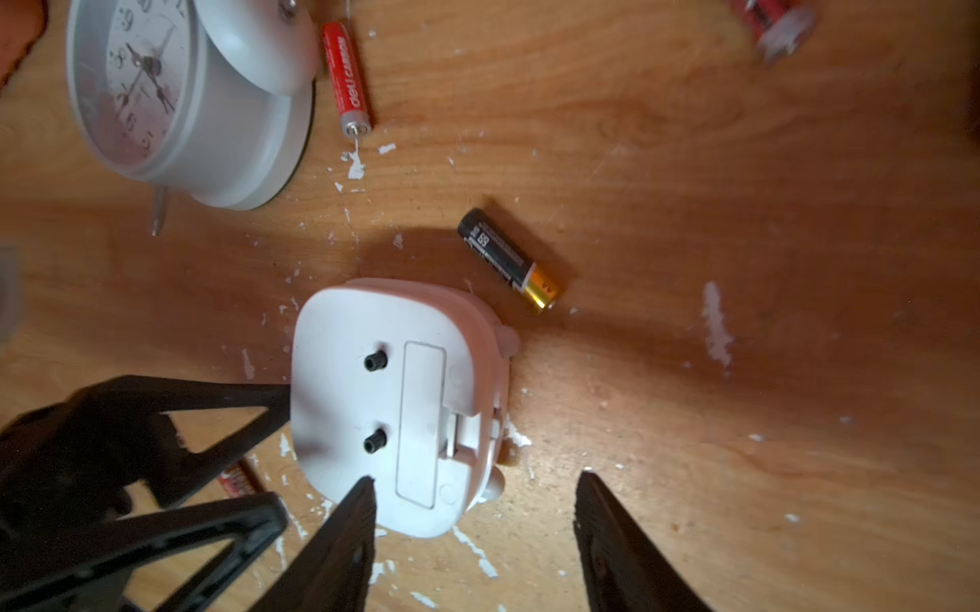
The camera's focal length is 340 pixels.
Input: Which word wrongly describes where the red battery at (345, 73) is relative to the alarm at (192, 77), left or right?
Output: Left
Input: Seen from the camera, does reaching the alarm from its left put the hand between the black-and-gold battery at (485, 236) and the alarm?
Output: No
